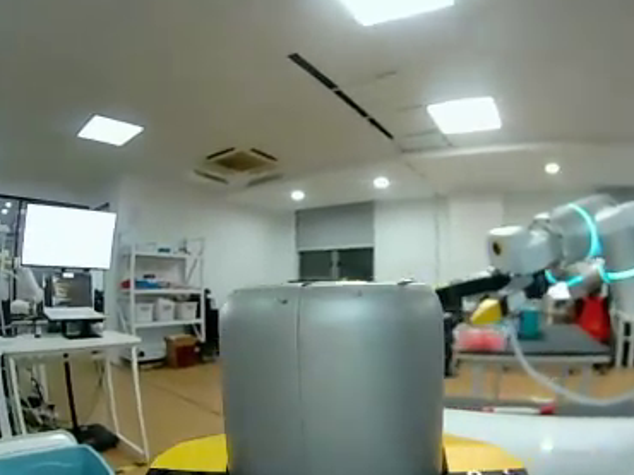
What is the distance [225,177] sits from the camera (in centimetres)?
490.0

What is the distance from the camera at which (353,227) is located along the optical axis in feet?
18.502

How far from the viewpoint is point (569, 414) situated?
1.722ft

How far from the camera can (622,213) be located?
1.297 ft

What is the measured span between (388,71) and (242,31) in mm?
1108

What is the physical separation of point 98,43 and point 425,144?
3.313 meters

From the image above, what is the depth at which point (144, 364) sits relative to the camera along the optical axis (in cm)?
408.2

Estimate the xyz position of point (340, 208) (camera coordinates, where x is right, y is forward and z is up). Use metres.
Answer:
(0.368, 5.836, 0.471)

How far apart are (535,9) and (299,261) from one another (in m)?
5.384

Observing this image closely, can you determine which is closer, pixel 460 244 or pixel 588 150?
pixel 588 150

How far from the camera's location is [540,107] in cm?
264.4

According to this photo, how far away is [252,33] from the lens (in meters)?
2.079

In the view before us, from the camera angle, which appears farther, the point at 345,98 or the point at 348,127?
the point at 348,127

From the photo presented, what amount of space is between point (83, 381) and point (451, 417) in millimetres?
3924

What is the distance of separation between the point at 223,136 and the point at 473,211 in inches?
135.05

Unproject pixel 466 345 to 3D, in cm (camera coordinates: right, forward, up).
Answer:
(66.0, 145.2, -46.8)

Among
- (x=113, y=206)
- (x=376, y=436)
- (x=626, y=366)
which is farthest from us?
(x=113, y=206)

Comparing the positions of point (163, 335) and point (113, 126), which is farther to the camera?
point (163, 335)

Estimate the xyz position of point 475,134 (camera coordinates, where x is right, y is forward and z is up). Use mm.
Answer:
(1603, 3400, 1103)

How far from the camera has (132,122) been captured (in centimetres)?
312.8

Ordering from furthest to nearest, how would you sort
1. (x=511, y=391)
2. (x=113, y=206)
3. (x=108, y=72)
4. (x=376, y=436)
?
1. (x=113, y=206)
2. (x=511, y=391)
3. (x=108, y=72)
4. (x=376, y=436)

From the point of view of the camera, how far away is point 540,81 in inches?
90.04

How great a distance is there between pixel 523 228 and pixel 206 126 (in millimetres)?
3418
